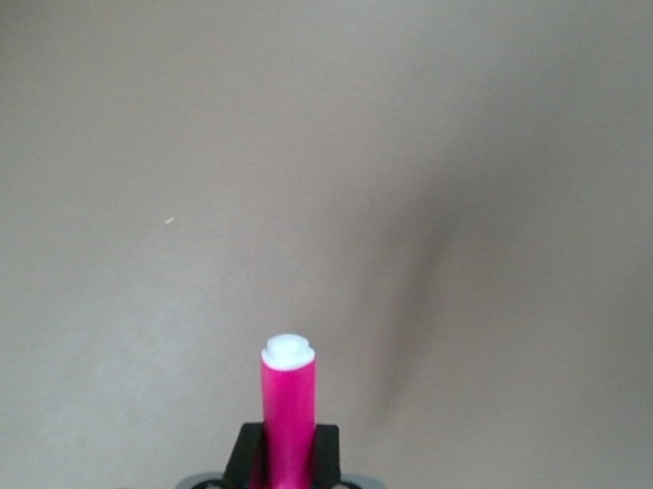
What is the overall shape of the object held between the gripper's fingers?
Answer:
A narrow cylinder
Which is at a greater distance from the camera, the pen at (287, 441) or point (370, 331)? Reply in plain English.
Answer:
point (370, 331)
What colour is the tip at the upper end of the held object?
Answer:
The tip of the held object is white.
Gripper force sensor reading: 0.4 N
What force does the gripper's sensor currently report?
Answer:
The gripper's force sensor reports 0.4 N.
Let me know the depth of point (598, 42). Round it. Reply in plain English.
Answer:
It's roughly 38 cm from the lens.
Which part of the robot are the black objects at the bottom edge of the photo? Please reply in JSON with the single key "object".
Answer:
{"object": "gripper fingers"}
